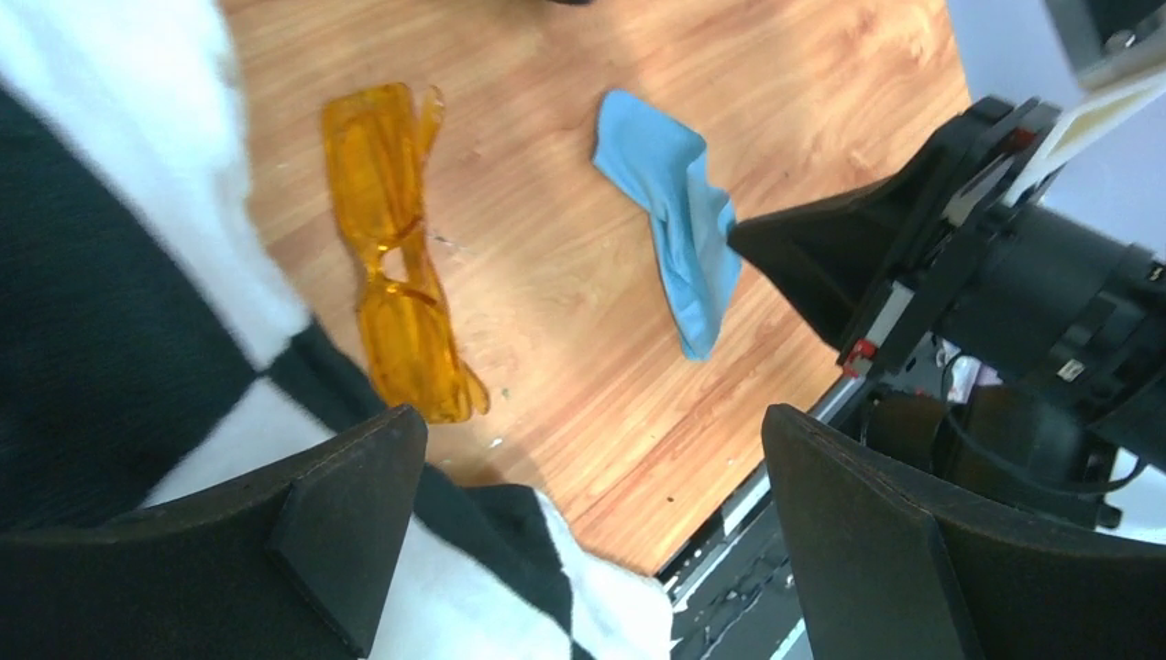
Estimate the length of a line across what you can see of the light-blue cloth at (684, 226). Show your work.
Real size ≈ 14.2 cm
Opposite edges: (619, 90), (724, 310)
Apparent size = √((724 - 619)² + (310 - 90)²) = 244 px
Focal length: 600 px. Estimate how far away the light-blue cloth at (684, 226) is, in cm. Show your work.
Distance from the camera = focal length · real size / apparent size = 600 · 14.2 / 244 = 34.9 cm
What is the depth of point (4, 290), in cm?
10.3
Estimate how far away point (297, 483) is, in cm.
8.8
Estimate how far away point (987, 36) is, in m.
0.514
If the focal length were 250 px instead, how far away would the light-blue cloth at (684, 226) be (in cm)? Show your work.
Distance from the camera = focal length · real size / apparent size = 250 · 14.2 / 244 = 14.5 cm
